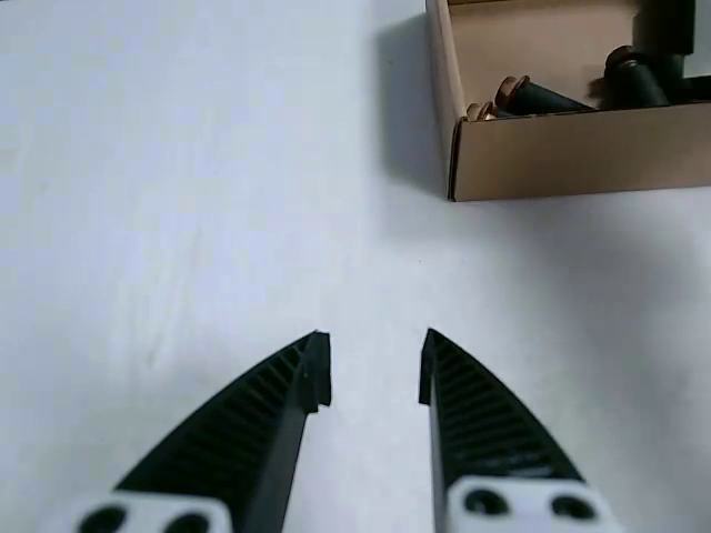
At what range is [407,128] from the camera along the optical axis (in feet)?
0.87

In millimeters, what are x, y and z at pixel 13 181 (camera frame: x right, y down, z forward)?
(-184, -46, 271)

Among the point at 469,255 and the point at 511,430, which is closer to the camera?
the point at 511,430

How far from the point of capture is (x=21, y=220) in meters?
0.26

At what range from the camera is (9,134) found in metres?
0.29

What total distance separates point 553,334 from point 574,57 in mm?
167

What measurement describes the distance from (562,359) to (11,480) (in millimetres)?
214

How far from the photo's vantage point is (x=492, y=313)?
0.21 meters

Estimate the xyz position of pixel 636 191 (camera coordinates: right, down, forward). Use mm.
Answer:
(128, -34, 231)

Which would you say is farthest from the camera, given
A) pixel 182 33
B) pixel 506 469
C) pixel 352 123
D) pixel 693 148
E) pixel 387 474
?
pixel 182 33

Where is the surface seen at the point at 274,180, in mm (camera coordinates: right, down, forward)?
(-41, -44, 254)

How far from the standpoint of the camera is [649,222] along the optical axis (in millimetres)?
222

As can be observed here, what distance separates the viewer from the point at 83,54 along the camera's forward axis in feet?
1.07

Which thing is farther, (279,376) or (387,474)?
(387,474)

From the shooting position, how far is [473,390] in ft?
0.35

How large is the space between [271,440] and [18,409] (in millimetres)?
166

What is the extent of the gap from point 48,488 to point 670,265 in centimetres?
26.0

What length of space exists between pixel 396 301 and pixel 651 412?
4.01 inches

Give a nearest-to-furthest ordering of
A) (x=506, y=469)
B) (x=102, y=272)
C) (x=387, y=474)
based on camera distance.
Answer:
(x=506, y=469) → (x=387, y=474) → (x=102, y=272)

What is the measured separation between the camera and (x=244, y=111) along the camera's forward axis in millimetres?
283

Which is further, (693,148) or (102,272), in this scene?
(102,272)

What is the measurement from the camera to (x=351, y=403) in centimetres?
19.2

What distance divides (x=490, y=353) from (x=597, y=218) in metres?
0.08
